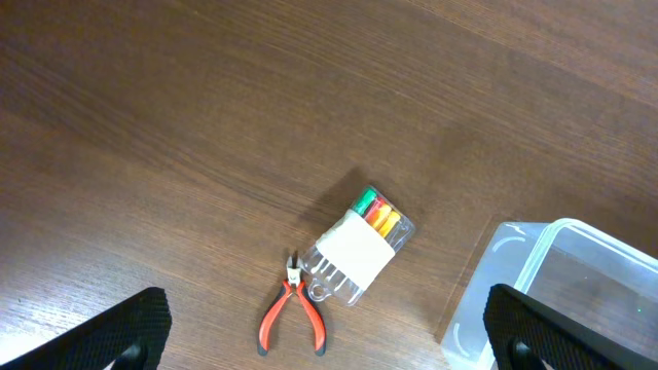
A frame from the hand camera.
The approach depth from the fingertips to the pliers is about 0.20 metres.
